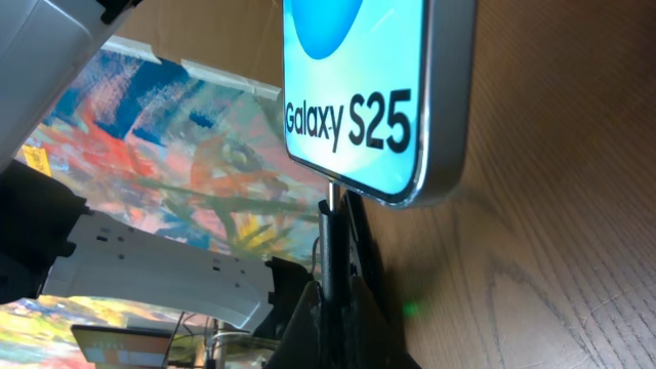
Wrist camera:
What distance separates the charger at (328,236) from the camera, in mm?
About 85 millimetres.
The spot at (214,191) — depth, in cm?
About 106.5 centimetres.
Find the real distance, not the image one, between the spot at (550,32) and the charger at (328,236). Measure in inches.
About 12.7 inches.
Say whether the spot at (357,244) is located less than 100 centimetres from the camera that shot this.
Yes.
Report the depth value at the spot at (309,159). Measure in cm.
About 8.5 centimetres.
